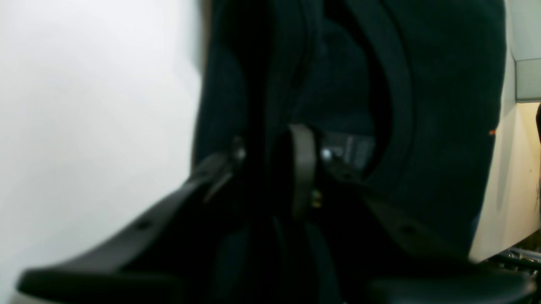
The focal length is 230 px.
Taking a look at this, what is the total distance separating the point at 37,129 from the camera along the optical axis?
0.08 meters

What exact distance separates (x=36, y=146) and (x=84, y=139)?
0.01m

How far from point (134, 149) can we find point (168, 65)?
0.136 ft

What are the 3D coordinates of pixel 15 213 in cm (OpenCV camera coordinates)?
(-9.2, 2.1, 7.9)

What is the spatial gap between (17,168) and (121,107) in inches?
1.57

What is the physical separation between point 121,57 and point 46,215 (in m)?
0.07

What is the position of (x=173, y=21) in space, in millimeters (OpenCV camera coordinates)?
(-48, -62, 107)

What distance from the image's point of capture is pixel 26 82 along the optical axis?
0.263ft

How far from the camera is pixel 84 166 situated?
9.0 centimetres

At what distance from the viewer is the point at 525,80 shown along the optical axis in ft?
1.61

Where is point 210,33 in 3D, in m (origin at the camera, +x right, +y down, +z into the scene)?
(-0.031, -0.058, 0.109)

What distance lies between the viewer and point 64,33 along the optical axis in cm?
8.6

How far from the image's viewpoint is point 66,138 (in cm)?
8.7

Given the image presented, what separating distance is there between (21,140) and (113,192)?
3.4cm

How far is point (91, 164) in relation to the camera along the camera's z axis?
9.2 cm

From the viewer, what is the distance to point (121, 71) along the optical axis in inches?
3.78

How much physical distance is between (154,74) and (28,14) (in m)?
0.04

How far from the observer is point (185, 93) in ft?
0.36
